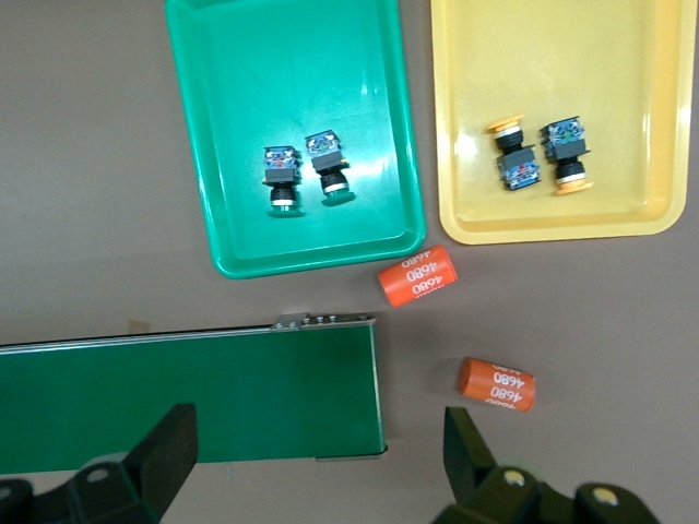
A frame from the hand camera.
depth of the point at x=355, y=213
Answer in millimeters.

505

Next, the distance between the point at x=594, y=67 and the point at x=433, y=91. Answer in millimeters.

179

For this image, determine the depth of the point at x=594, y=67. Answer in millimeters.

463

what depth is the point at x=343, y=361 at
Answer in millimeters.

460

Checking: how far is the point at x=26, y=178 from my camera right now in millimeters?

525

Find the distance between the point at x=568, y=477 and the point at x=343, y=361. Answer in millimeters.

336

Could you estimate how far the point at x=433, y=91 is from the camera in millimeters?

478

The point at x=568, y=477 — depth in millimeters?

532

